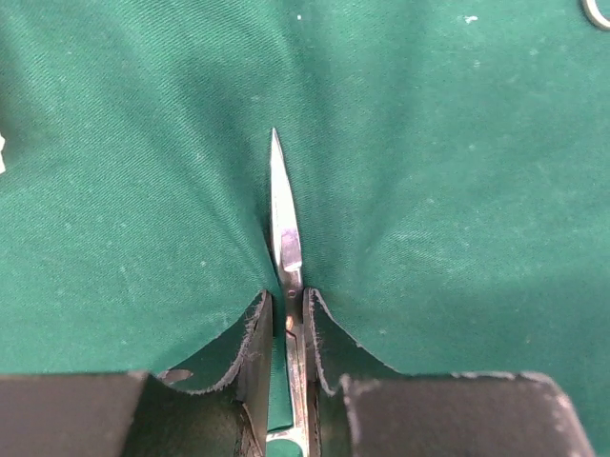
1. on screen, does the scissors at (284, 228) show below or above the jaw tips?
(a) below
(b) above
b
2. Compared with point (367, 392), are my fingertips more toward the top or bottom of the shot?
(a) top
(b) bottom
a
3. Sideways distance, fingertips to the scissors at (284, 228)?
1 mm left
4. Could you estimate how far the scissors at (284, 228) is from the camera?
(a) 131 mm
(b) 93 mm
a
